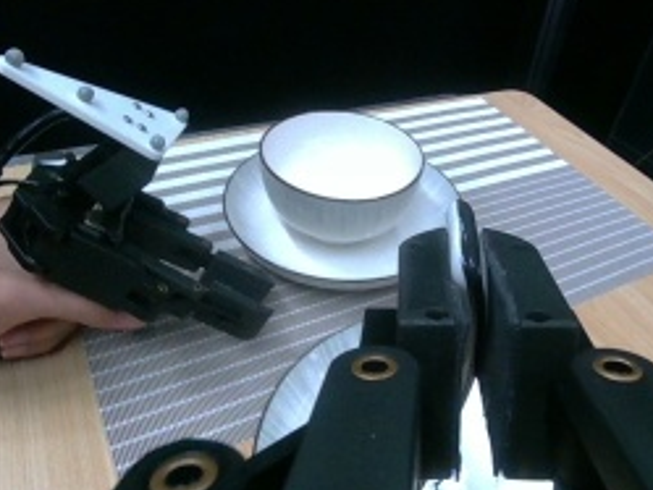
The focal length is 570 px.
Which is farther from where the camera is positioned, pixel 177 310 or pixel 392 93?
pixel 392 93

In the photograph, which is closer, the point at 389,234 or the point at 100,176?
the point at 100,176

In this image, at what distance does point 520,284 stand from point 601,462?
3.1cm

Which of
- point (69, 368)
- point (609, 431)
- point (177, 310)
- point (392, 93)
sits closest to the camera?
point (609, 431)

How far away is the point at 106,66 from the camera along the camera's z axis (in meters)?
1.312

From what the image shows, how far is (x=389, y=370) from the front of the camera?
70 millimetres

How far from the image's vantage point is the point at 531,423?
7.4 centimetres

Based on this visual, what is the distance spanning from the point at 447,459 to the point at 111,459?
0.888 ft

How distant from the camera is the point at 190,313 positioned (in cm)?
31.6

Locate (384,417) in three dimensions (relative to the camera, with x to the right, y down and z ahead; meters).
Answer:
(0.006, 0.019, 0.061)

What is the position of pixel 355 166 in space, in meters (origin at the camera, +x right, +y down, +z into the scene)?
(0.024, -0.062, 0.449)

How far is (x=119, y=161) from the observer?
280 mm

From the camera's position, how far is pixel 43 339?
32.9 cm

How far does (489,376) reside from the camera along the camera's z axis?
8.6 centimetres

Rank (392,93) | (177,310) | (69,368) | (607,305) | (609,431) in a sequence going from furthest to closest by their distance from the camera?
(392,93), (607,305), (69,368), (177,310), (609,431)

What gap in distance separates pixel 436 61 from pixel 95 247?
1.470m

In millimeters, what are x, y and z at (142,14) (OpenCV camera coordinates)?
(-379, -485, 1264)

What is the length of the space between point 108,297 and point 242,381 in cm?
9.2

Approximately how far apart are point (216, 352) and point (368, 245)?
0.136 meters

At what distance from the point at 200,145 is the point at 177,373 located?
0.251 metres

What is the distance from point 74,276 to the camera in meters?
0.289

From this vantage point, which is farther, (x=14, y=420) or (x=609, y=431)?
(x=14, y=420)

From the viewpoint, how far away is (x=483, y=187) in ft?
1.665
